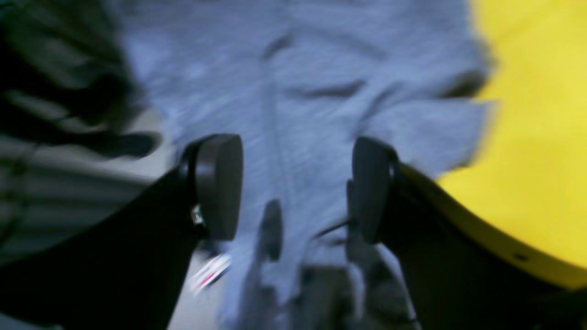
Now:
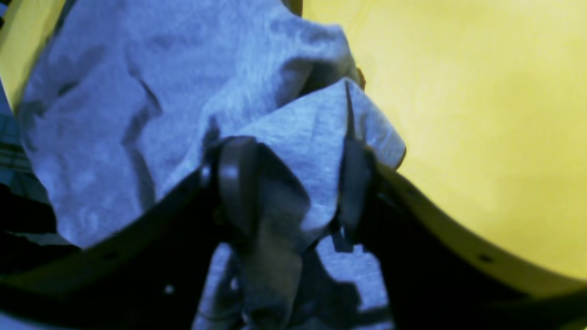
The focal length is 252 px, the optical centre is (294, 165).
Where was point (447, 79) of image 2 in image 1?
[507, 130]
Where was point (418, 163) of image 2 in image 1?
[472, 173]
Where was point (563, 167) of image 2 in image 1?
[549, 203]
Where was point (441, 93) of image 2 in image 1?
[501, 137]
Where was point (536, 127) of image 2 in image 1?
[544, 177]
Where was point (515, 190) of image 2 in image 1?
[520, 206]
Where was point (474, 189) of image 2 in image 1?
[499, 199]
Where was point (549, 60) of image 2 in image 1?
[565, 143]
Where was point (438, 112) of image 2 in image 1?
[495, 147]
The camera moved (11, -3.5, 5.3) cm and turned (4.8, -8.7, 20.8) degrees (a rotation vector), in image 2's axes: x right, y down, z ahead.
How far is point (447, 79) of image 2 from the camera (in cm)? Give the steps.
Match in image 1: (507, 130)
Lens distortion: small
Without the rotation = (507, 130) rotated by (-4.8, 8.7, -20.8) degrees = (548, 57)
Parallax in x = 548 - 447 = 101 px
Pixels from centre = 548 - 294 = 254 px
Depth = (focal length * move right - pixels from centre * move ahead) / parallax = (252 * 11 - 254 * 5.3) / 101 = (2772 - 1346.2) / 101 = 1425.8 / 101 = 14.1 cm
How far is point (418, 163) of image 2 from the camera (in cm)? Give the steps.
Match in image 1: (472, 173)
Lens distortion: small
Without the rotation = (472, 173) rotated by (-4.8, 8.7, -20.8) degrees = (528, 117)
Parallax in x = 528 - 418 = 110 px
Pixels from centre = 528 - 294 = 234 px
Depth = (focal length * move right - pixels from centre * move ahead) / parallax = (252 * 11 - 234 * 5.3) / 110 = (2772 - 1240.2) / 110 = 1531.8 / 110 = 13.9 cm
